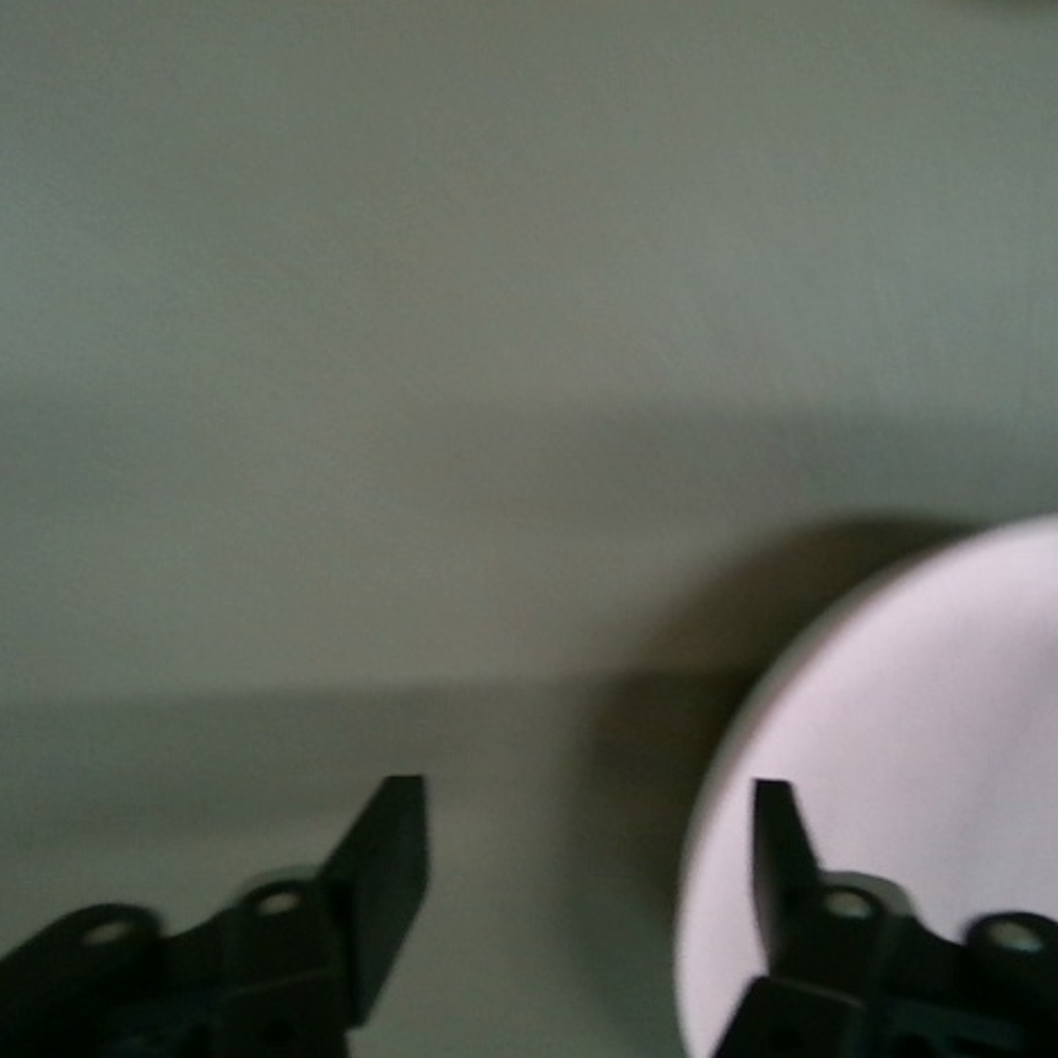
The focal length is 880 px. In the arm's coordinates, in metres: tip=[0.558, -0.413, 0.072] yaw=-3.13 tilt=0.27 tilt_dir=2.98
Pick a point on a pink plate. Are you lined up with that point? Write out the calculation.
Pink plate: pixel (1029, 723)
Where the gripper would land: (530, 725)
Gap right in the image ≈ 0.142 m
Gap up in the image ≈ -0.011 m
Image right, in the arm's axes = (cos(yaw), sin(yaw)) = (cos(-3.13), sin(-3.13)) = (-1.000, -0.012)
Image up, in the arm's axes = (-sin(yaw), cos(yaw)) = (0.012, -1.000)
Move = gap right · image right + gap up · image up = 0.142 · (-1.000, -0.012) + (-0.011) · (0.012, -1.000) = (-0.142, 0.009) m
Target = tip + move = (0.558, -0.413) + (-0.142, 0.009) = (0.416, -0.404) m
Length of the move = √((-0.142)² + 0.009²) = 0.142 m
Lined up (within 0.02 m)? 0.142 ≥ 0.02, so no
